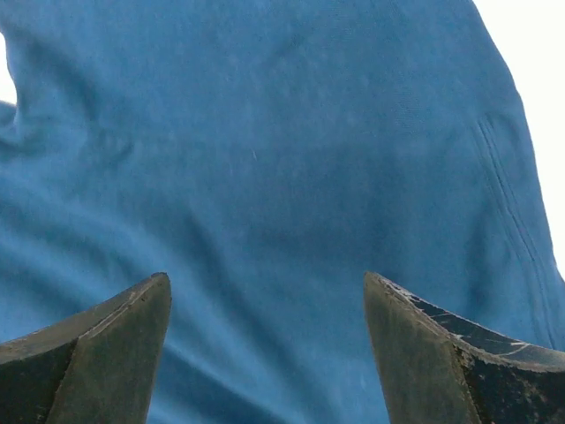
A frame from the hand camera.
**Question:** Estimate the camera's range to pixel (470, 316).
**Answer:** 17.0cm

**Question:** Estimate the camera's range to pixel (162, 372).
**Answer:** 20.2cm

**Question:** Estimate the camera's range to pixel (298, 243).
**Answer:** 17.5cm

